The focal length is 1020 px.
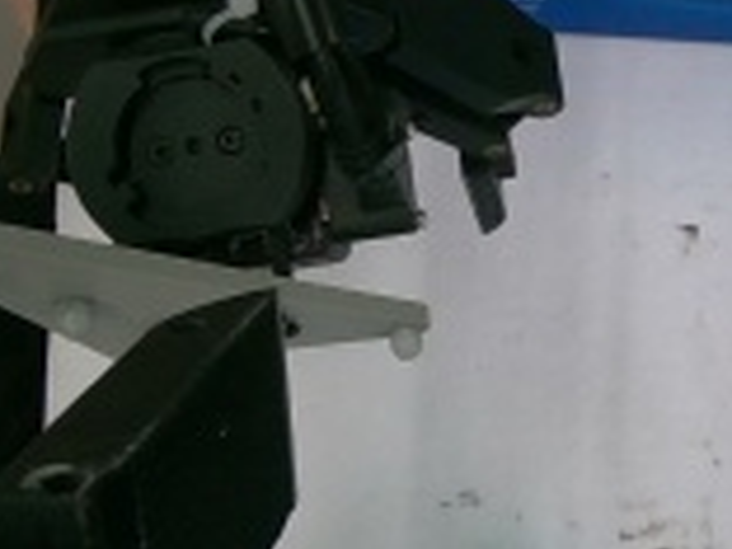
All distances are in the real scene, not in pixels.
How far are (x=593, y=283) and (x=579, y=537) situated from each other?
10.3cm

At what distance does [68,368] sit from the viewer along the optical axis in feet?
1.383

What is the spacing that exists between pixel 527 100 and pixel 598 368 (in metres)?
0.200

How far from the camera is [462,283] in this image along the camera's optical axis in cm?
41.5

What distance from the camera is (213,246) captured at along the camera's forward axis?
0.190 metres

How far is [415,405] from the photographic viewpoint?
409mm

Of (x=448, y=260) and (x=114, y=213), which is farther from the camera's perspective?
(x=448, y=260)

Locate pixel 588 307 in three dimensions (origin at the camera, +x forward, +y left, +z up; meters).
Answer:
(0.411, -0.092, -0.014)

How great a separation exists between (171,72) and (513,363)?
0.250 metres

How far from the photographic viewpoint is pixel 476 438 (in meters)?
0.406

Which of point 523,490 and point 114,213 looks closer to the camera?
point 114,213

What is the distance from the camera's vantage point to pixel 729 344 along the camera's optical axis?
0.406m

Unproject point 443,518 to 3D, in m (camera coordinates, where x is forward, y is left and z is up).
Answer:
(0.402, -0.032, -0.097)

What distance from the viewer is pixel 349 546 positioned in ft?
1.321

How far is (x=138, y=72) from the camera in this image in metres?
0.189

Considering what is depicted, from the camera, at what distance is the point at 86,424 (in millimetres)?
76

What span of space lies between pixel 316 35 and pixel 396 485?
0.815 ft

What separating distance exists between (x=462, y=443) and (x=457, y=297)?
59 millimetres

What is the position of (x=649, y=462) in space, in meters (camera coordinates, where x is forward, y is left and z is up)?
(0.401, -0.116, -0.077)

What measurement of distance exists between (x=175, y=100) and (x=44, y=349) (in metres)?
0.377

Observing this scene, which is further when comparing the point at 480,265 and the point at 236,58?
the point at 480,265
